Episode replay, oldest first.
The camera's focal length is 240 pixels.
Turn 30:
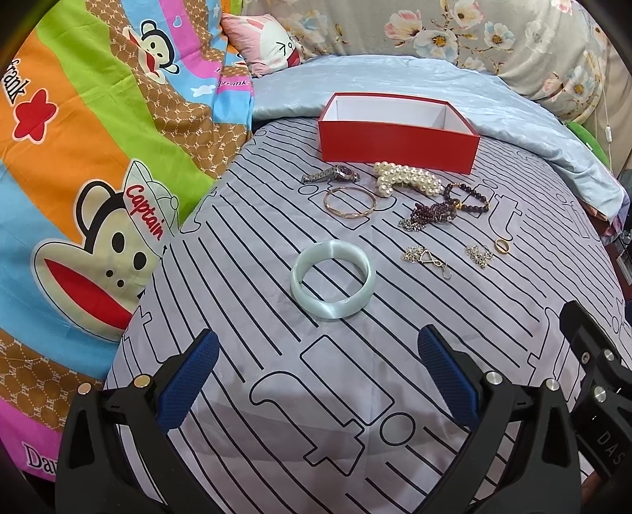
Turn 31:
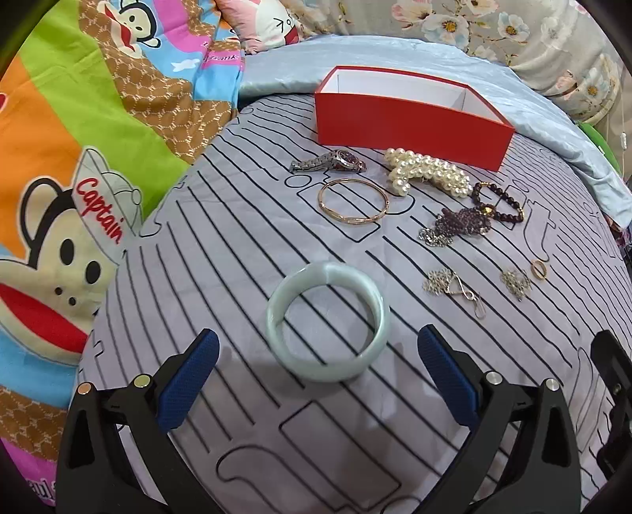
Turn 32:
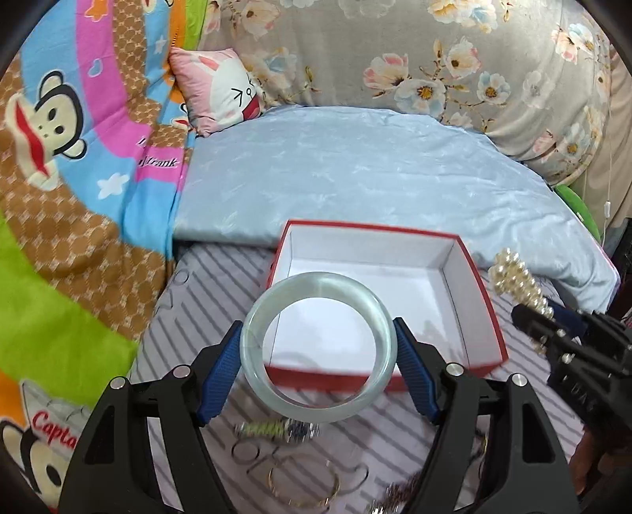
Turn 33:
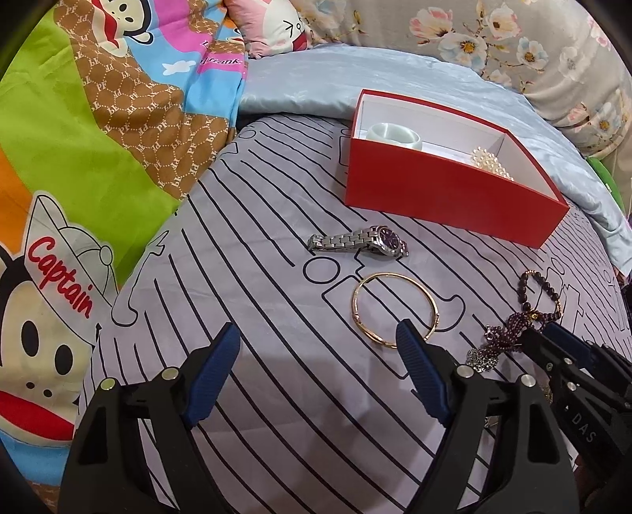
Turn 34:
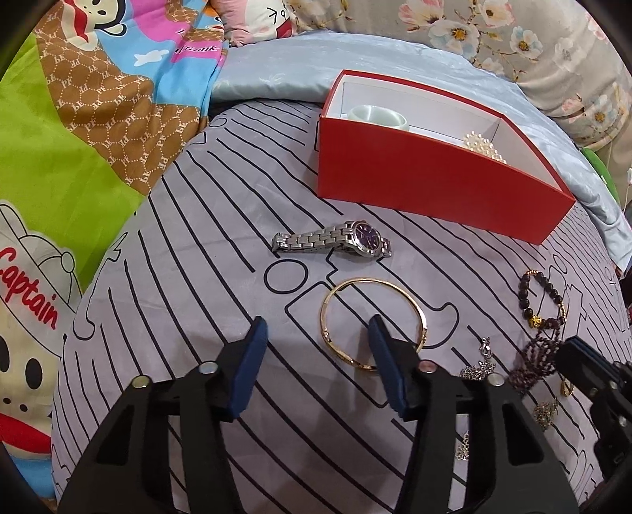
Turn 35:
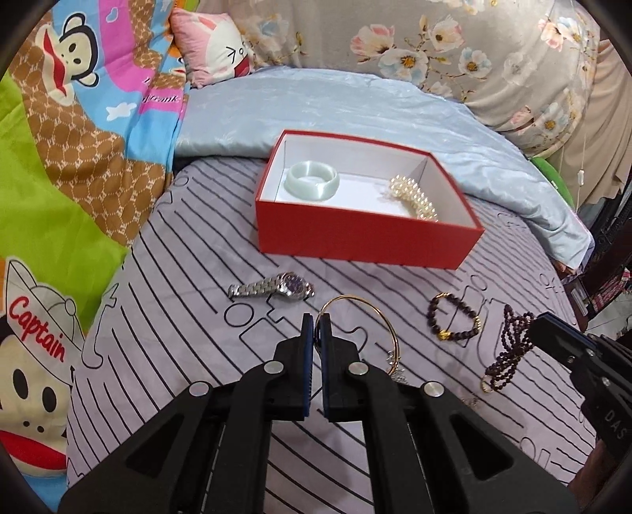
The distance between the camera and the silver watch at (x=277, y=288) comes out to 20.1 cm.
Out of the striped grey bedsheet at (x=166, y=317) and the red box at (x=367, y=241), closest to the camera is the striped grey bedsheet.
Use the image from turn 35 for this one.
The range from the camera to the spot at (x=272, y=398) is 6.8 cm.
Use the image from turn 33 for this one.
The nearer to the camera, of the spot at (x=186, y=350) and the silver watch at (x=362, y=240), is the spot at (x=186, y=350).
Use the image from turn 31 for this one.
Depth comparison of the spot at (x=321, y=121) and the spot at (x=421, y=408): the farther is the spot at (x=321, y=121).
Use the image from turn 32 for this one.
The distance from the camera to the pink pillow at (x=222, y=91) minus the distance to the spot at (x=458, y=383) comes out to 55.3 cm.
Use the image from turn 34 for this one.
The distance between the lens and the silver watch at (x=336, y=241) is 14.5 cm.
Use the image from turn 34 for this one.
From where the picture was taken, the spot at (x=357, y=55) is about 41.2 cm away.
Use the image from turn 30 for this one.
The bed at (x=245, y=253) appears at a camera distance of 24.4 cm.
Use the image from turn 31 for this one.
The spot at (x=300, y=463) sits 9.8 cm from the camera.
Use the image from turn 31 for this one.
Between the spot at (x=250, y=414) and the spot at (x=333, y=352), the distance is 6.3 cm.
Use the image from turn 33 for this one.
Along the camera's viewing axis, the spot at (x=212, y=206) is 20.5 cm out.
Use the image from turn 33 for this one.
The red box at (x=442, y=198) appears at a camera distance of 17.9 cm.
